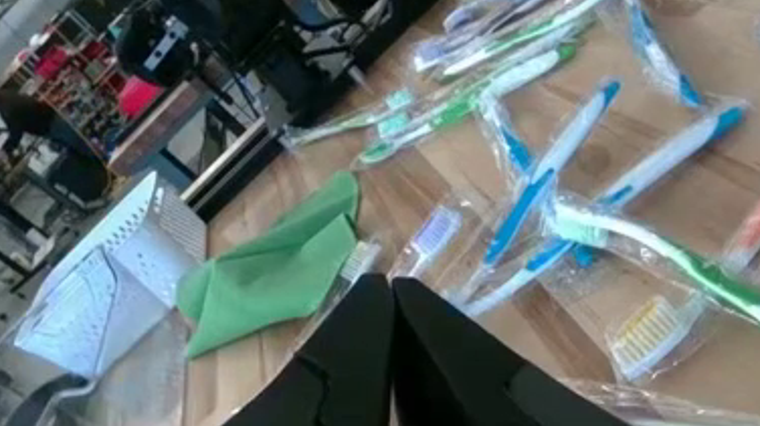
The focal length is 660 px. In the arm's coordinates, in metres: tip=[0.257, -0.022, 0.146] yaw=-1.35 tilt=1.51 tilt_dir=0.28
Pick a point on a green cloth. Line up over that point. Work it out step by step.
Green cloth: pixel (259, 287)
Where the gripper would land: below the picture
Error right in the picture ≈ -0.189 m
Error up in the picture ≈ 0.327 m
Picture right, in the arm's axes = (cos(yaw), sin(yaw)) = (cos(-1.35), sin(-1.35)) = (0.219, -0.976)
Picture up, in the arm's axes = (-sin(yaw), cos(yaw)) = (0.976, 0.219)
Move = error right × picture right + error up × picture up = -0.189 × (0.219, -0.976) + 0.327 × (0.976, 0.219) = (0.278, 0.256) m
Target = tip + move = (0.257, -0.022) + (0.278, 0.256) = (0.535, 0.234) m
Length of the move = √(0.278² + 0.256²) = 0.378 m
Lined up already (within 0.02 m)? 0.378 ≥ 0.02, so no
